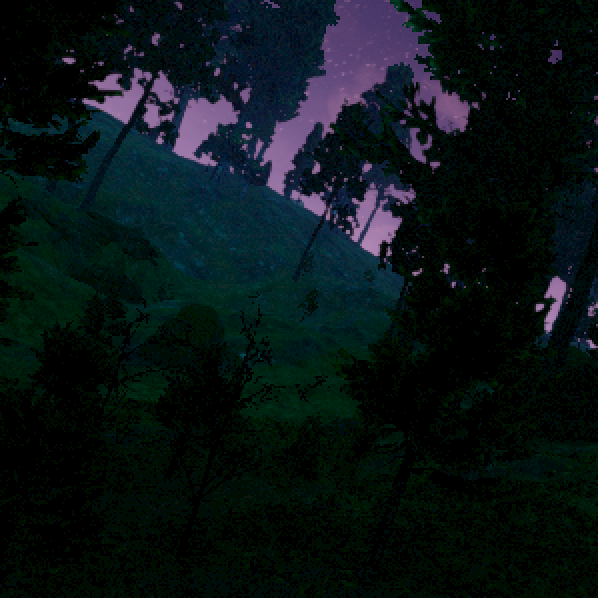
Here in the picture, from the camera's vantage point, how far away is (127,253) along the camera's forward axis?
240ft

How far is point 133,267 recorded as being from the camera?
73.4 meters

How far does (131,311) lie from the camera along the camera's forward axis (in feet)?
191

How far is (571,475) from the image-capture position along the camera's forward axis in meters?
31.3

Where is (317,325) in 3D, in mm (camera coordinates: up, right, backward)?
(-3021, 2429, -73190)

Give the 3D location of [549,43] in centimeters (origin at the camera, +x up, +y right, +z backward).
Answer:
(1912, 1875, -4612)

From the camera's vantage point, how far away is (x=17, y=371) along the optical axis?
38.8m

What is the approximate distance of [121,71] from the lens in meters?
77.7

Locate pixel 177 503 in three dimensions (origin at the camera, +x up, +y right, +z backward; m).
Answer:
(-8.09, -4.62, -26.14)

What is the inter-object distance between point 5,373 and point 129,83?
55164mm

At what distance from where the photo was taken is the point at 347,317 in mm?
77518

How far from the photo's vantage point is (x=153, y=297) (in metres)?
69.4

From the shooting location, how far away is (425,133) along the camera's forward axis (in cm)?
6244
